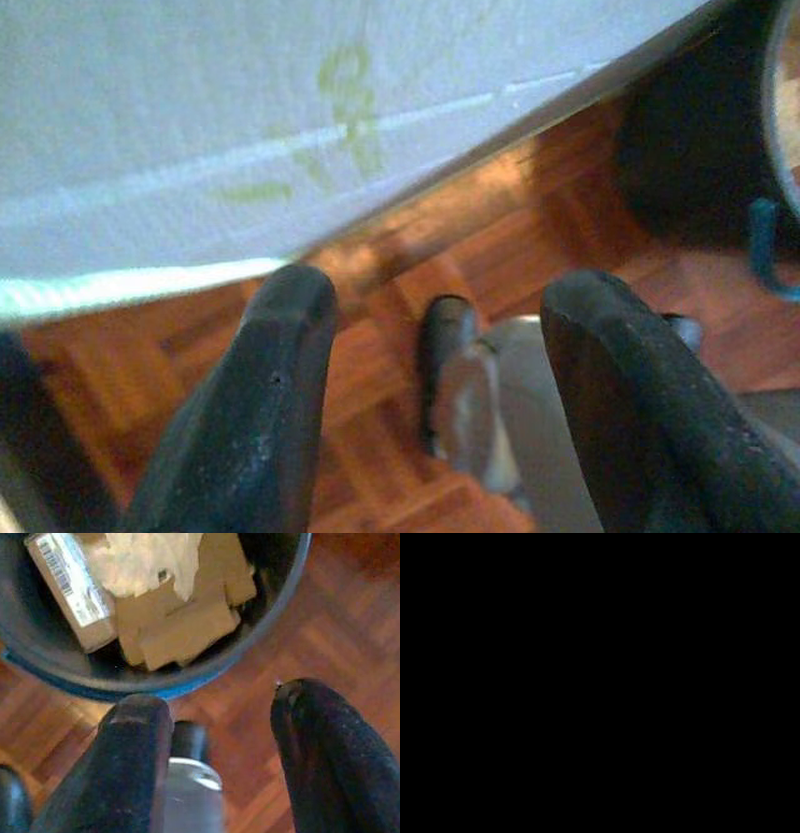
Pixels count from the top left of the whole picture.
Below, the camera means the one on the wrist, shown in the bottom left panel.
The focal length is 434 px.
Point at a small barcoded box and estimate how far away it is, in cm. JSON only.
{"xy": [70, 577], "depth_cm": 46.2}
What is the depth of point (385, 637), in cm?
65.2
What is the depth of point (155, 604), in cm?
49.0
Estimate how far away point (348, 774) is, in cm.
6.3
